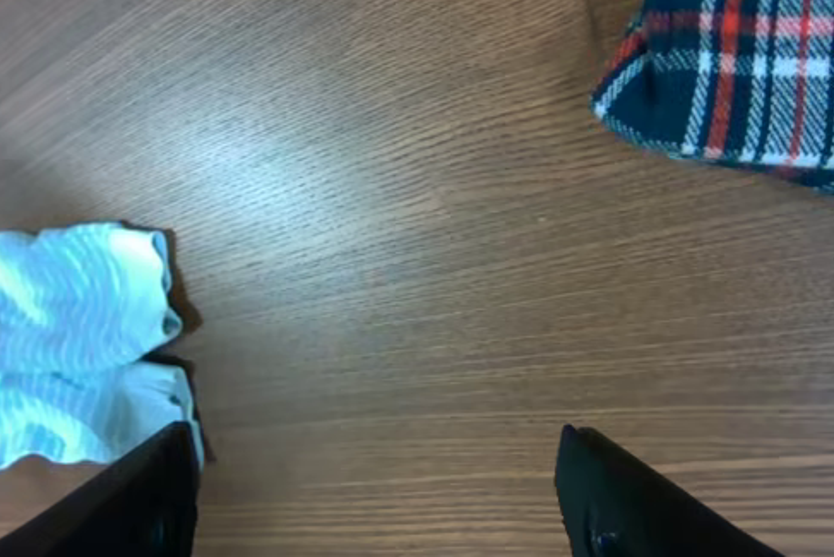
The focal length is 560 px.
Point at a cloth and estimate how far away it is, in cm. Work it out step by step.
Location: (12, 376)
Edges: (18, 234), (45, 457)
Apparent size = √((45 − 18)² + (457 − 234)²) = 225 px
Physical size ≈ 14.9 cm
Distance = focal length × physical size / apparent size = 560 × 14.9 / 225 = 37.1 cm
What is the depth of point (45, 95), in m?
0.328
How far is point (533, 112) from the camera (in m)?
0.213
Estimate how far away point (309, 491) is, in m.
0.303
